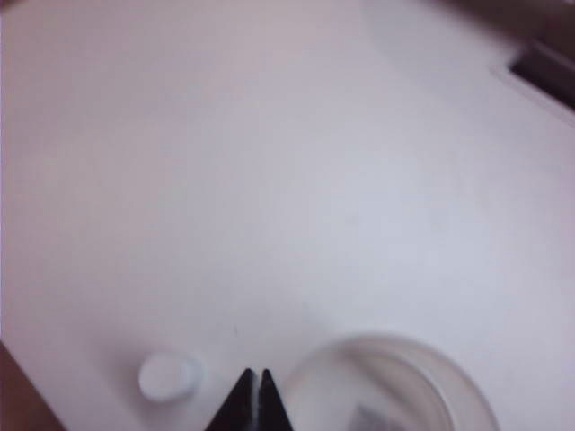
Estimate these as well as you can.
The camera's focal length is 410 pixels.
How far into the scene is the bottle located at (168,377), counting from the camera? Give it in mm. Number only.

346

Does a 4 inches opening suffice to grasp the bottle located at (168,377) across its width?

yep

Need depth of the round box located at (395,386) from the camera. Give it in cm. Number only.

33.7

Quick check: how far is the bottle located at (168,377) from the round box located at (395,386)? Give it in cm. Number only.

19.0

